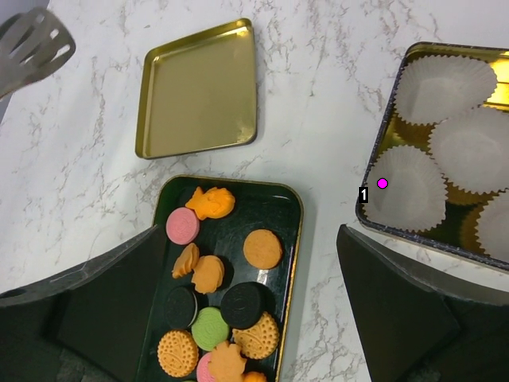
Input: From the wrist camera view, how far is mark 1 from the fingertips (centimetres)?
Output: Approx. 18.3 cm.
